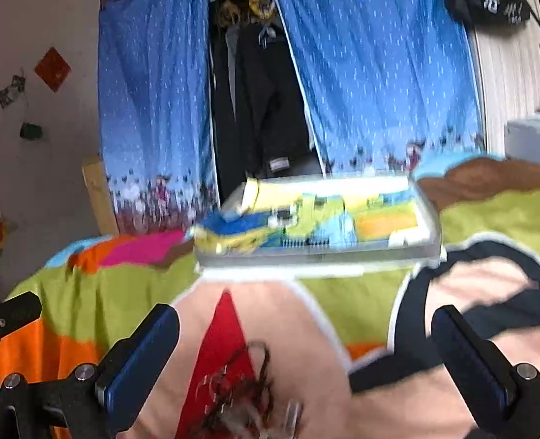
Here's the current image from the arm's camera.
The range from the camera to the spot at [206, 172] is 120 centimetres.
The estimated depth of the spot at [533, 307] from the camera is 24 centimetres.
Weighing the spot at [207, 410] against the spot at [204, 89] for camera distance, the nearer is the spot at [207, 410].
The estimated distance from the spot at [206, 26] to the spot at [204, 89] is 27 centimetres.
Along the camera's viewing axis, the spot at [50, 145] is 192 centimetres out.
